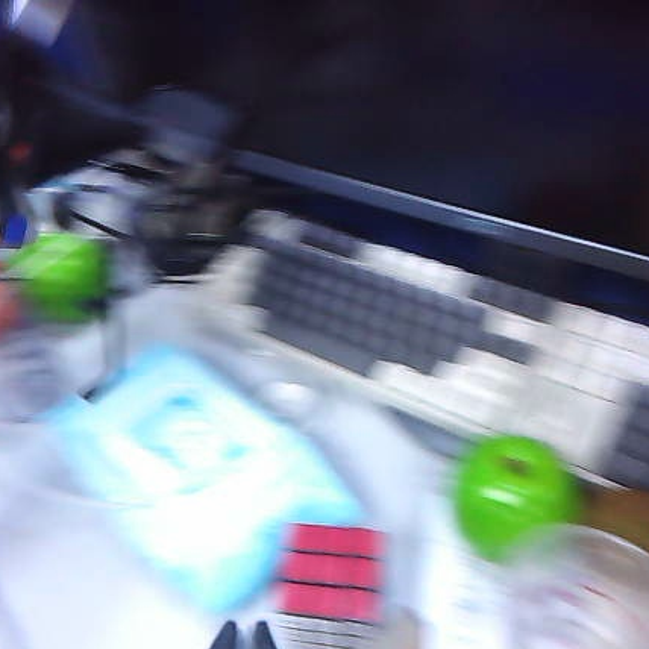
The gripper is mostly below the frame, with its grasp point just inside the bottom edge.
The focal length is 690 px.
<question>What forward advance puts the fingertips level with the keyboard at 645,408, in cm?</question>
<answer>32.6 cm</answer>
<question>What lateral offset separates the keyboard at 645,408 from the gripper's fingertips, in cm?</question>
<answer>23.0 cm to the right</answer>
